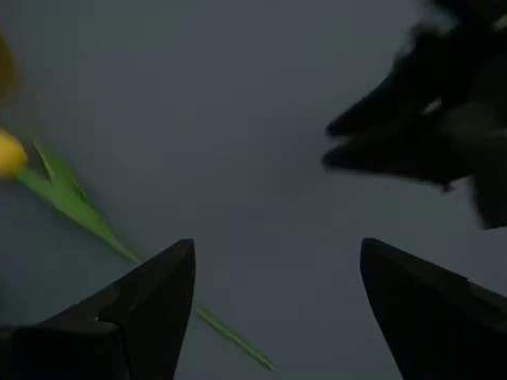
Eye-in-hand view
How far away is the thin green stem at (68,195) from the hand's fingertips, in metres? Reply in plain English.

From the end effector fingertips to the thin green stem at (68,195) it is 0.221 meters.

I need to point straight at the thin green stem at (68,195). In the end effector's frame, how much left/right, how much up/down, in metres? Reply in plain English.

Aligning the claw with the thin green stem at (68,195) in the end effector's frame takes 0.154 meters left and 0.038 meters down.

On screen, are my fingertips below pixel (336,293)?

No.

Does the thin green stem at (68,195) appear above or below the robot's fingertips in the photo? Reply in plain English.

In the photo, the thin green stem at (68,195) is above the robot's fingertips.

